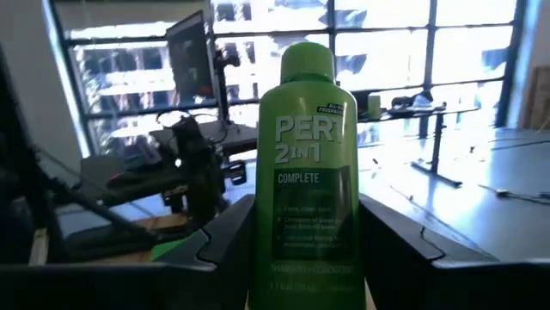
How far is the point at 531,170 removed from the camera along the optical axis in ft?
9.50

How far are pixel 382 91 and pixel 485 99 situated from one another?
1.78 m

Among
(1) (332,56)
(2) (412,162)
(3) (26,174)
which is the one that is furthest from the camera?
(2) (412,162)

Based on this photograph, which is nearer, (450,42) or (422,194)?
(422,194)

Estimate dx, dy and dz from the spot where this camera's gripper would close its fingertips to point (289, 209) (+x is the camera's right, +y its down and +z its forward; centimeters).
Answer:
(-0.8, -0.2, -2.3)

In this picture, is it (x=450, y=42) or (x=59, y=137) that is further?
(x=450, y=42)

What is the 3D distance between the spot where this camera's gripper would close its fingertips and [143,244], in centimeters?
74.8

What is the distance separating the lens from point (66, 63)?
9.570 feet

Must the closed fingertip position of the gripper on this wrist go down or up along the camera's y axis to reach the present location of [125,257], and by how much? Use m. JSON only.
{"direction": "down", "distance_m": 0.241}

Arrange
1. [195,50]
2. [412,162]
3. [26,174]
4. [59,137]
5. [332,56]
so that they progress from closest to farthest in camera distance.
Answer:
1. [332,56]
2. [26,174]
3. [195,50]
4. [59,137]
5. [412,162]

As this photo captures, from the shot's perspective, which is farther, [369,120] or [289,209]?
[369,120]

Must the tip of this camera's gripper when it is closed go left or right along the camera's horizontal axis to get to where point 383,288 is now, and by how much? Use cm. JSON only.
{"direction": "right", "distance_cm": 1.8}

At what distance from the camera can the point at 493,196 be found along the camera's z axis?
2.47 m

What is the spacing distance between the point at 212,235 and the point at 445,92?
186.95 inches

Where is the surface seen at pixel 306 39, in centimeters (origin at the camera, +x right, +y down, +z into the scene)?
(33.0, -144.6, 348.0)

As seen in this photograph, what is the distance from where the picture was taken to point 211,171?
577 millimetres

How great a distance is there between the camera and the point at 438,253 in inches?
2.41

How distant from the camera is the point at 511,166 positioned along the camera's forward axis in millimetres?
3009

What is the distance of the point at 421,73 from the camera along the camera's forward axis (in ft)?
12.77

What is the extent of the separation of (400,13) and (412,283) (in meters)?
4.32

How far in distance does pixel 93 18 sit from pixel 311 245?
371.6 centimetres

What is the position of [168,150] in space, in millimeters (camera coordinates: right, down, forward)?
(-483, -19, 1195)

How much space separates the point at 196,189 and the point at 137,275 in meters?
0.57

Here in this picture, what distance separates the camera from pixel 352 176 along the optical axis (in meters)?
0.09

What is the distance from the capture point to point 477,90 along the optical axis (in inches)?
162.82

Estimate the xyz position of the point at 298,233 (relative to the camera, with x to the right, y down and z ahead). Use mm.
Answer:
(6, 24, 84)

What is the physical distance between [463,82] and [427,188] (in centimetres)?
227.1
